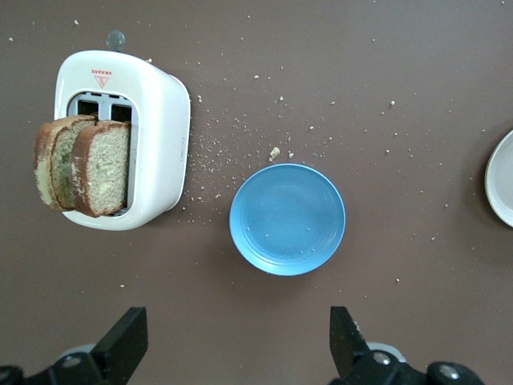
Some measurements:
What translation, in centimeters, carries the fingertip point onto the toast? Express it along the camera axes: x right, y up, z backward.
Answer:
-16.7, 9.4, -14.8
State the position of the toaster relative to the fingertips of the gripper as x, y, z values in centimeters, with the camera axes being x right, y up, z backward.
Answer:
-12.0, 12.7, -22.6
